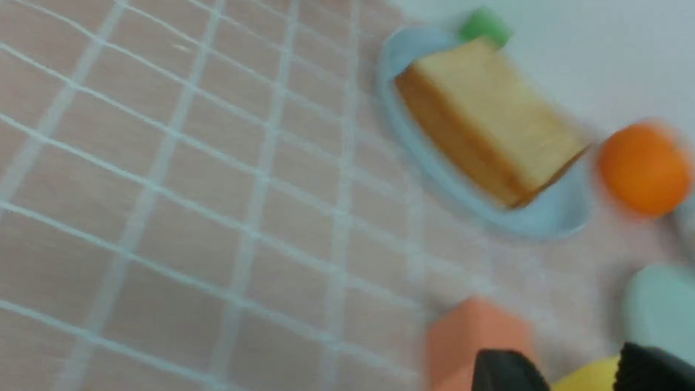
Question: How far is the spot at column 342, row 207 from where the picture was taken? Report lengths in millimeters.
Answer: 405

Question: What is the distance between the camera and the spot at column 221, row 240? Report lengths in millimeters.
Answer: 329

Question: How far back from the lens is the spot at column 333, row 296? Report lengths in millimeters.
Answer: 351

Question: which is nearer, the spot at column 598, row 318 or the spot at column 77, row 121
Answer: spot at column 77, row 121

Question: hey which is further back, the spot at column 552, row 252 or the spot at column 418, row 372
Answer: spot at column 552, row 252

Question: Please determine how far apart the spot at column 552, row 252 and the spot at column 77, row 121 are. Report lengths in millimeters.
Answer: 371

